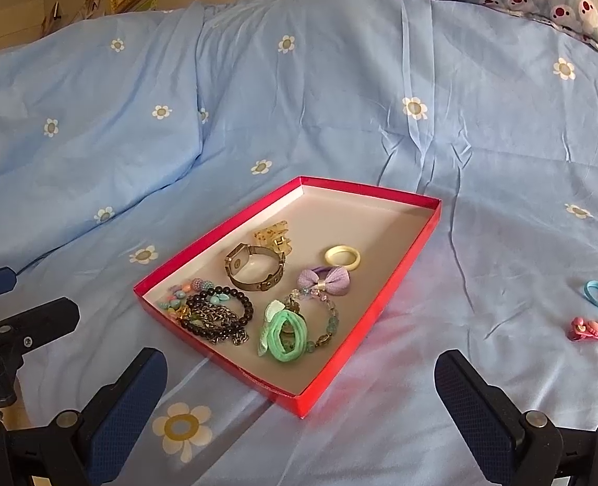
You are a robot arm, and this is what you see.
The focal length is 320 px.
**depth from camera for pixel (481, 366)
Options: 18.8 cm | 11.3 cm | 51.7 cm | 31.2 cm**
18.8 cm

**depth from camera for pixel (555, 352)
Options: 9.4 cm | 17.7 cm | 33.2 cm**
17.7 cm

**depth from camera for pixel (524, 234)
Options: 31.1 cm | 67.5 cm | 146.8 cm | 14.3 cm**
31.1 cm

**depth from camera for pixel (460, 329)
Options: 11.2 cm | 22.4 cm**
22.4 cm

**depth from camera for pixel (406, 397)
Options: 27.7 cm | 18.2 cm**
18.2 cm

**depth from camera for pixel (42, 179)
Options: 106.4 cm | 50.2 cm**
50.2 cm

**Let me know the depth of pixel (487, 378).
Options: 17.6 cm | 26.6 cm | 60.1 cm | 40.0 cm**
17.6 cm

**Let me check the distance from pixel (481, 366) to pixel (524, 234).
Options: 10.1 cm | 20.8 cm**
20.8 cm

